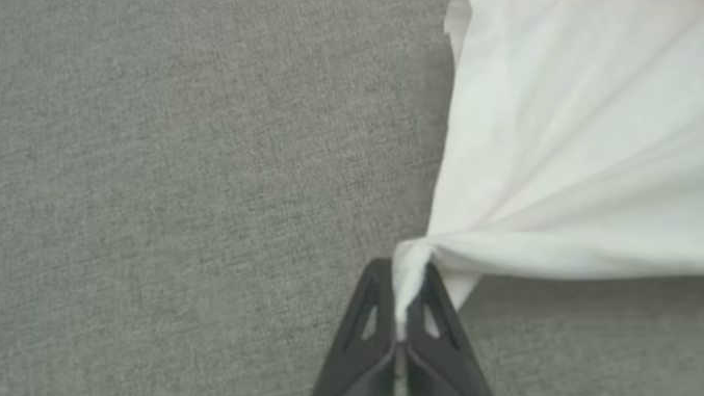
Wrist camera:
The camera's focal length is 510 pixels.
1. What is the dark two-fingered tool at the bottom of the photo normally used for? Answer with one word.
Gripping
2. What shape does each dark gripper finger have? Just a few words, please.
Tapered, narrowing towards the tip
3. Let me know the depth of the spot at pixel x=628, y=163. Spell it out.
one hundred twenty-nine millimetres
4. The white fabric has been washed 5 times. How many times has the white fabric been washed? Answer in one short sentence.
The white fabric has been washed 5 times.
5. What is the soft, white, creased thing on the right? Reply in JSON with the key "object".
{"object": "white cloth"}
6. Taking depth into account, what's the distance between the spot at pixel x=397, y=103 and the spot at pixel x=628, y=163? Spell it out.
seventy-two millimetres
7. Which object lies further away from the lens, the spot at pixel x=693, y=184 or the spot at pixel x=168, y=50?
the spot at pixel x=168, y=50
